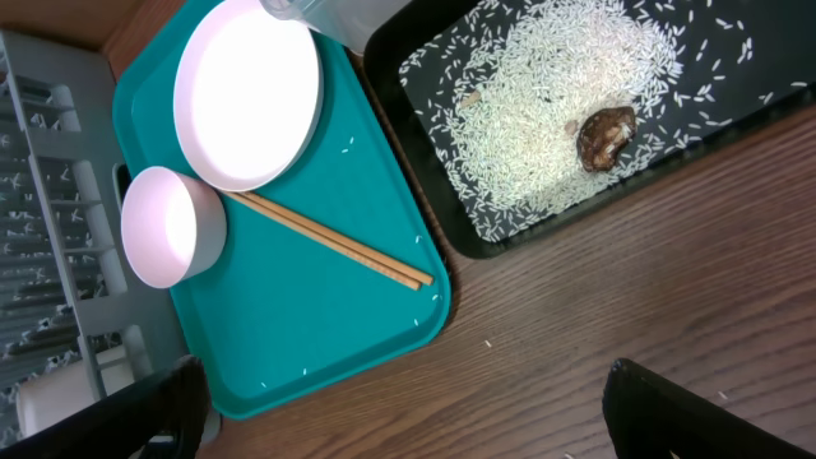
The distance separating the white bowl seen at column 174, row 218 from the fingertips is 43.0cm.
In the photo, the teal serving tray seen at column 296, row 318 is found to the left of the gripper.
Distance from the claw tips to the black tray seen at column 786, row 46 is estimated at 29.1cm.
For the fingertips to be even with the teal serving tray seen at column 296, row 318, the arm must advance 24.9cm.
